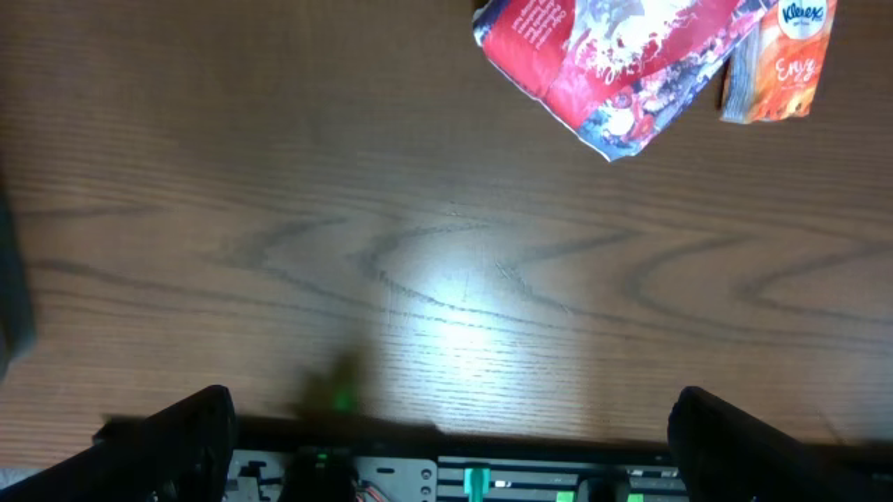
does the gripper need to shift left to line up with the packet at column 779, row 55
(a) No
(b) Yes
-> a
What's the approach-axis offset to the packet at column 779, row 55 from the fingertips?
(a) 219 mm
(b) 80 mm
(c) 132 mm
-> a
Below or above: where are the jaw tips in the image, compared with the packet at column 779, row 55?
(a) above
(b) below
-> b
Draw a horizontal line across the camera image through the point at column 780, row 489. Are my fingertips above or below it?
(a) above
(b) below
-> a
